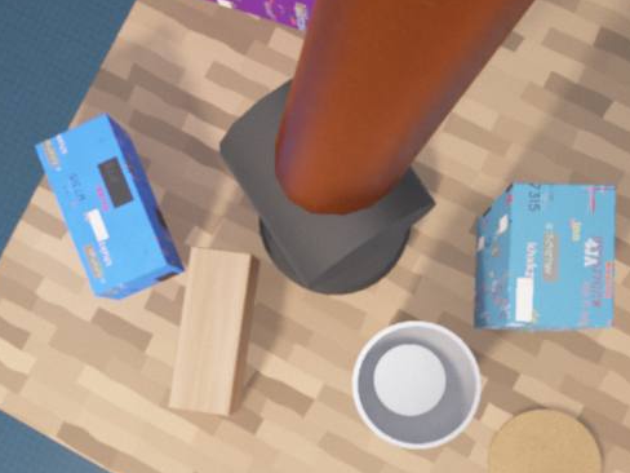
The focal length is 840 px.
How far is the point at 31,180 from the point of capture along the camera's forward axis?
5.431 feet

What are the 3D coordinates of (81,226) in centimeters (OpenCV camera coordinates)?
(-18.3, -0.8, 65.3)

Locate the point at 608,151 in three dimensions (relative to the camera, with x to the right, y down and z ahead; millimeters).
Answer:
(240, -69, 706)

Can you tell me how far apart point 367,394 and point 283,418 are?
8.9 centimetres

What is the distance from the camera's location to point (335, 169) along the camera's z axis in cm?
41.0

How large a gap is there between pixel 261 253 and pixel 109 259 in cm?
13.1

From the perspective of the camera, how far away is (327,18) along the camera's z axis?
12.43 inches

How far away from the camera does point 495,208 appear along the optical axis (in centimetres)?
60.6

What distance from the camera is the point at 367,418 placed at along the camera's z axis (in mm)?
601

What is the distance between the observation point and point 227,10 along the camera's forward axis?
740 mm

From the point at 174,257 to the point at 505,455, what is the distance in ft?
1.03

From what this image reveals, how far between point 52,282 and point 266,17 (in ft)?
0.96

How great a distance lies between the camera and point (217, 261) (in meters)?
0.65

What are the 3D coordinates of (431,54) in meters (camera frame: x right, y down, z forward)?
(0.040, -0.061, 0.292)

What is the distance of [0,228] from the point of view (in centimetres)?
164.7

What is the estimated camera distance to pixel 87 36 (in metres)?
1.69
